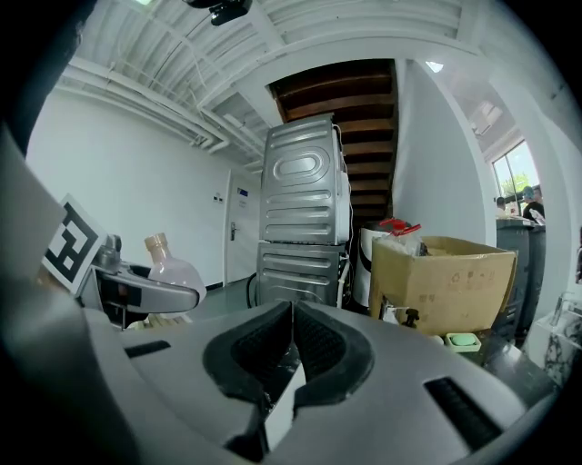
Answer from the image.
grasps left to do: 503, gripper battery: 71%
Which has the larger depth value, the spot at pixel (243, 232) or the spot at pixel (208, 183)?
The spot at pixel (243, 232)
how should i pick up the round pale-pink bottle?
gently, around its body
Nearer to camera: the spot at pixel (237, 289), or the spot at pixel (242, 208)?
The spot at pixel (237, 289)
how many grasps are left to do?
503 grasps
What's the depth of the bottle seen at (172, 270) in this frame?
0.13 meters
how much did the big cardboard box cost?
i can't tell what the box cost from a photo.
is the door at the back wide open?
no, the door at the back looks closed.
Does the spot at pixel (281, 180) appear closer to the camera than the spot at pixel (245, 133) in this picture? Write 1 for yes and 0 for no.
1
